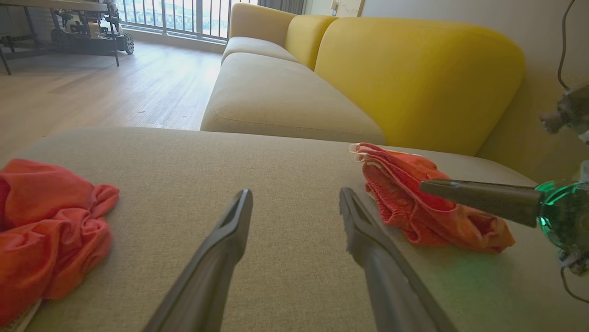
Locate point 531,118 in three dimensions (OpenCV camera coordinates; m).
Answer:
(0.705, -0.171, 0.637)

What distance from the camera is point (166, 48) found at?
2.91 m

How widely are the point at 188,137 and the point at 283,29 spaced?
2657 millimetres

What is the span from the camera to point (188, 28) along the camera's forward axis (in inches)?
128.83

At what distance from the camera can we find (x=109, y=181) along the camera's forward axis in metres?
0.25

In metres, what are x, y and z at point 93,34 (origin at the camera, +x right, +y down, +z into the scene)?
(-1.970, -1.379, 2.078)

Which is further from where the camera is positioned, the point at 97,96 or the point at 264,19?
the point at 264,19

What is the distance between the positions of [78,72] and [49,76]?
0.19m

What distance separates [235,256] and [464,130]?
2.783 ft

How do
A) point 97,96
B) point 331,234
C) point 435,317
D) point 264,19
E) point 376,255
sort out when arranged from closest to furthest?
point 435,317
point 376,255
point 331,234
point 97,96
point 264,19

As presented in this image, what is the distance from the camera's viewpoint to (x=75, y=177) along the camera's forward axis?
0.19 meters

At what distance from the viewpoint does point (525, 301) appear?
0.747 ft

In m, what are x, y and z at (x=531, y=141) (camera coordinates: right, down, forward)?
(0.705, -0.103, 0.639)

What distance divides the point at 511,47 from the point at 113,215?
967 millimetres

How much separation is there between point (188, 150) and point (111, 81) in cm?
184.7

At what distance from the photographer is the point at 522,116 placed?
25.93 inches

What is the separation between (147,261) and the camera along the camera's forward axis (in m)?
0.19

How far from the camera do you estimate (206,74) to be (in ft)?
7.26

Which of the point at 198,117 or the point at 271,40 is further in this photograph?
the point at 271,40

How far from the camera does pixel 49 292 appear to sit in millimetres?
141

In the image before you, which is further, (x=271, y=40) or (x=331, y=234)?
(x=271, y=40)

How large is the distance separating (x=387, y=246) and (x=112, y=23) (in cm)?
321.4

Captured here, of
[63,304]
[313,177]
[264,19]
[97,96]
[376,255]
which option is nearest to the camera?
[376,255]
